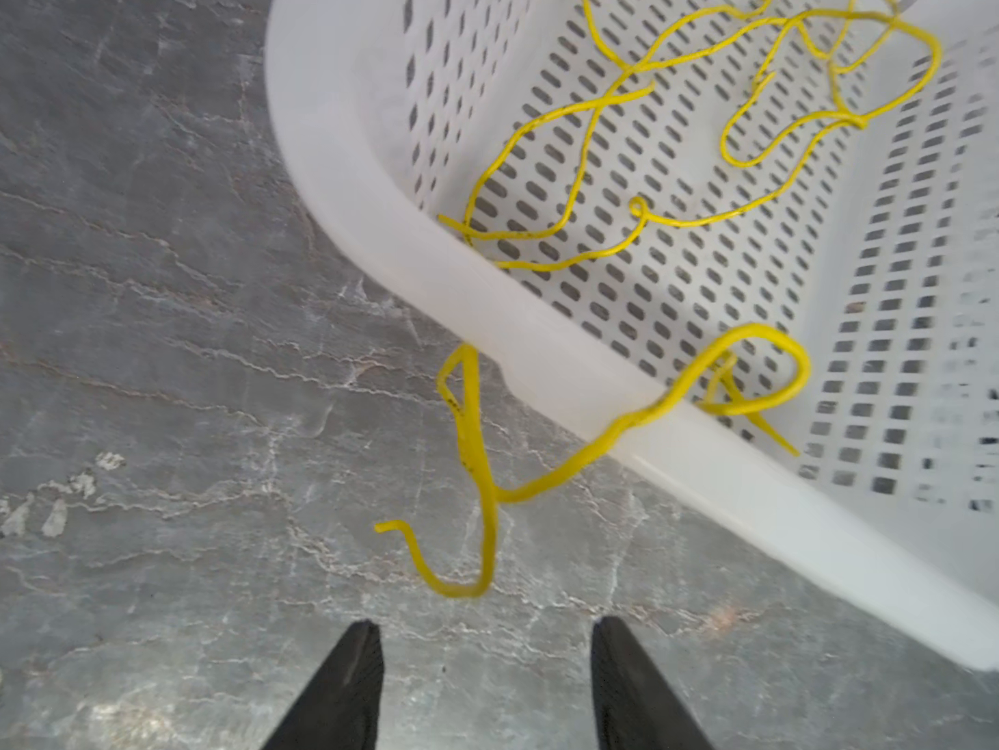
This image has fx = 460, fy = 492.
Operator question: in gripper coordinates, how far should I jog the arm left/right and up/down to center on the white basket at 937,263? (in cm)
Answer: 21 centimeters to the right / 4 centimeters up
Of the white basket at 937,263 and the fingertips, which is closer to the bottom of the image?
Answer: the fingertips
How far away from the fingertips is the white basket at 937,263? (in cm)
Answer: 26 centimeters
